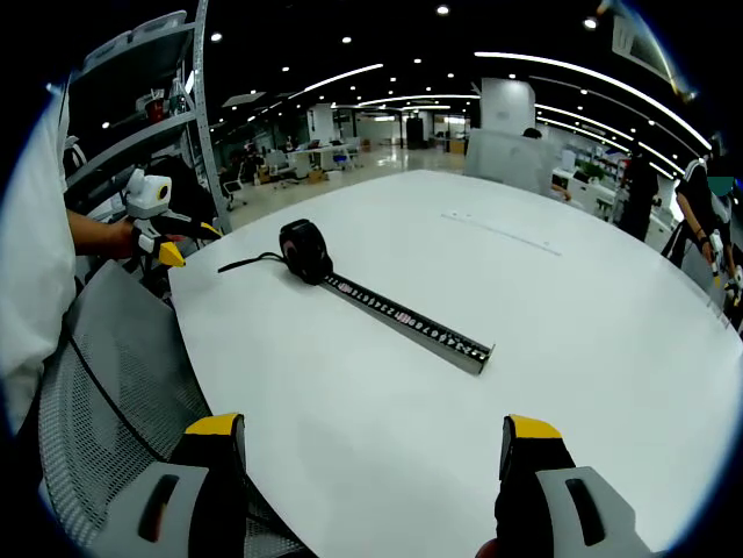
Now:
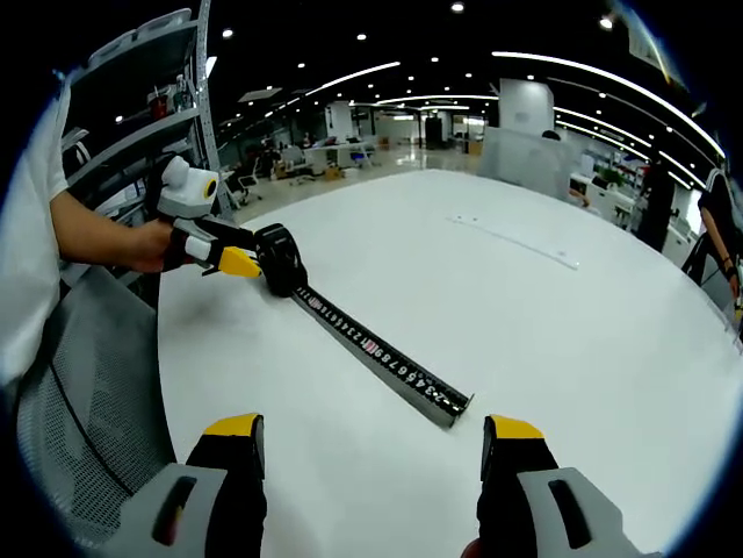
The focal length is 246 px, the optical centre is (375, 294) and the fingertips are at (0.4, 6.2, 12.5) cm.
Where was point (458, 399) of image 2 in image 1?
[482, 350]
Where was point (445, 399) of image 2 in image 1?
[472, 351]
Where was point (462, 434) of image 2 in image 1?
[489, 378]
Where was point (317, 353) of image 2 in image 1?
[356, 328]
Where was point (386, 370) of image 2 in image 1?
[421, 335]
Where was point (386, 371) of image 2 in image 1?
[422, 336]
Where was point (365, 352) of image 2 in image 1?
[400, 323]
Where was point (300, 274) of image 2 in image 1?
[326, 264]
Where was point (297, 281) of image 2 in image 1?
[324, 271]
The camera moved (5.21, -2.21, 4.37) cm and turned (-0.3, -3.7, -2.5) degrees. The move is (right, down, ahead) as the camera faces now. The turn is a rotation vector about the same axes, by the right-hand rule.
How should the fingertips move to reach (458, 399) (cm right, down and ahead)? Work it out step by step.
Same point in image 1: (482, 350)
Lens distortion: too large to triangulate
Depth by eye ~ 17.0 cm
Right of the camera ~ 6.4 cm
Down from the camera ~ 8.1 cm
From the fingertips = (right, down, depth) - fingertips = (6.4, 8.1, 17.0) - (0.4, 6.2, 12.5) = (6.0, 1.9, 4.5) cm
Between the fingers? no
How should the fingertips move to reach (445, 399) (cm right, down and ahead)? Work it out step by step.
Same point in image 1: (472, 351)
Lens distortion: small
With the camera's turn undone = (472, 351) rotated by (0.3, 3.7, 2.5) degrees = (488, 356)
Disparity in x = 488 - 445 = 43 px
Pixels from centre = 488 - 375 = 113 px
Depth = (focal length * move right - pixels from centre * move ahead) / disparity = (246 * 5.21 - 113 * 4.37) / 43 = (1281.66 - 493.81) / 43 = 787.85 / 43 = 18.3 cm
Right of the camera ~ 5.7 cm
Down from the camera ~ 8.5 cm
From the fingertips = (right, down, depth) - fingertips = (5.7, 8.5, 18.3) - (0.4, 6.2, 12.5) = (5.3, 2.3, 5.8) cm
Between the fingers? no
